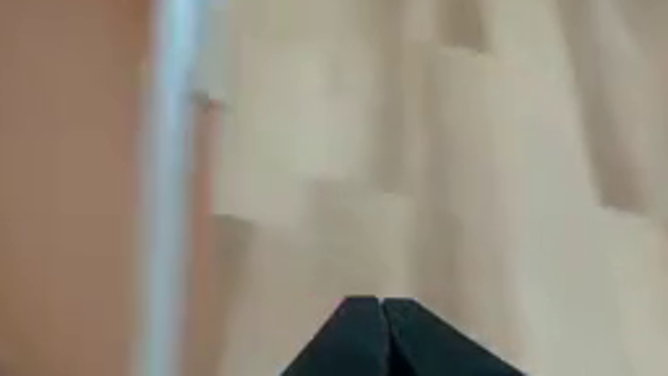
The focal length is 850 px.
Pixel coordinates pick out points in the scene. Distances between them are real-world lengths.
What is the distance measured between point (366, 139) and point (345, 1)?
12.2 centimetres

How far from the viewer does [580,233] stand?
1.276ft

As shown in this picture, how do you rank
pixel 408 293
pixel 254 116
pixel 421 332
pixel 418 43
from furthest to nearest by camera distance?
pixel 418 43 → pixel 254 116 → pixel 408 293 → pixel 421 332

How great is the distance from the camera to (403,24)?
0.487 m

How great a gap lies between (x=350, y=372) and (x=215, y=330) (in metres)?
0.243

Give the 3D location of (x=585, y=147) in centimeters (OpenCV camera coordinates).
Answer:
(12.8, -2.0, 43.6)

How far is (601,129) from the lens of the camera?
1.474ft

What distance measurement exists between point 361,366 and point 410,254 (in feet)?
0.924

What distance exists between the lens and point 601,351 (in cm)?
34.3

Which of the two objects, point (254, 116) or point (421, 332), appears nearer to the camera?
point (421, 332)

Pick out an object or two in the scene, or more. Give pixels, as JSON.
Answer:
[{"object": "terracotta plate", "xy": [45, 157]}, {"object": "rack wire", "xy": [176, 105]}]

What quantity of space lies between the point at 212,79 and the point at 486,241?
15.6cm

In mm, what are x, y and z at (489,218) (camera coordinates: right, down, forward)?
(70, 14, 387)

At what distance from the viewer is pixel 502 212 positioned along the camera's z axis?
39.0cm

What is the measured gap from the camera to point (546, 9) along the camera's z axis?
1.738 feet

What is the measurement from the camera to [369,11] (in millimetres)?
493

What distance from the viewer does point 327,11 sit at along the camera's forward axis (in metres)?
0.485

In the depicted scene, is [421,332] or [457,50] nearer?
[421,332]
